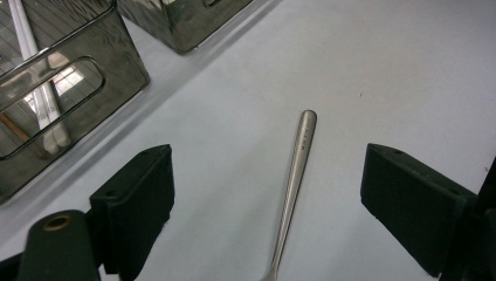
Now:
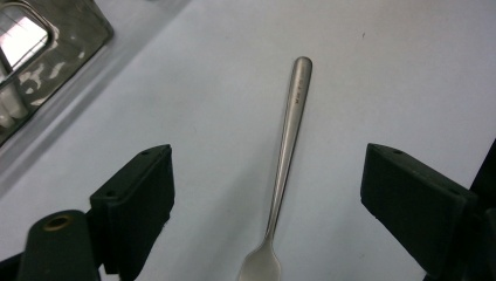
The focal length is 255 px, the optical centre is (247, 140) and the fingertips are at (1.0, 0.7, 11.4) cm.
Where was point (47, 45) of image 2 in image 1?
[98, 90]
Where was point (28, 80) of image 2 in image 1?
[77, 116]
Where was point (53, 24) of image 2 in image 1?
[107, 74]
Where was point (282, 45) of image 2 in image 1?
[291, 99]
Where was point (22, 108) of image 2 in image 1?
[67, 138]
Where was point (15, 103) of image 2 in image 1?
[63, 134]
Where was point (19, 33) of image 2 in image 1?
[78, 81]
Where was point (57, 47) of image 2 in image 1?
[104, 91]
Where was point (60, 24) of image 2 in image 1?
[111, 74]
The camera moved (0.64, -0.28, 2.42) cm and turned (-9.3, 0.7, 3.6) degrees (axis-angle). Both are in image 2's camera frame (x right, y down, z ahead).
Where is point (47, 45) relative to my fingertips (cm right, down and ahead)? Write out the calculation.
Match in image 1: (98, 90)
Lens distortion: small
Without the rotation = (98, 90) rotated by (9.3, -0.7, -3.6) degrees = (83, 55)
Disparity in x = 83 - 47 = 36 px
Pixels from centre = 83 - 247 = -164 px
Depth = (focal length · move right - pixels from centre · move ahead) / disparity = (255 · 0.64 - (-164) · 2.42) / 36 = (163.2 - (-396.88)) / 36 = 560.08 / 36 = 15.6 cm
Right of the camera ≈ -12.4 cm
Down from the camera ≈ -5.9 cm
From the fingertips = (right, down, depth) - fingertips = (-12.4, -5.9, 15.6) - (1.0, 0.7, 11.4) = (-13.4, -6.6, 4.2) cm
Between the fingers? no
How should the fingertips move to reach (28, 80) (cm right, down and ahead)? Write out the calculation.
Match in image 1: (77, 116)
Lens distortion: small
Without the rotation = (77, 116) rotated by (9.3, -0.7, -3.6) degrees = (65, 84)
Disparity in x = 65 - 28 = 37 px
Pixels from centre = 65 - 247 = -182 px
Depth = (focal length · move right - pixels from centre · move ahead) / disparity = (255 · 0.64 - (-182) · 2.42) / 37 = (163.2 - (-440.44)) / 37 = 603.64 / 37 = 16.3 cm
Right of the camera ≈ -14.2 cm
Down from the camera ≈ -3.9 cm
From the fingertips = (right, down, depth) - fingertips = (-14.2, -3.9, 16.3) - (1.0, 0.7, 11.4) = (-15.2, -4.6, 4.9) cm
Between the fingers? no
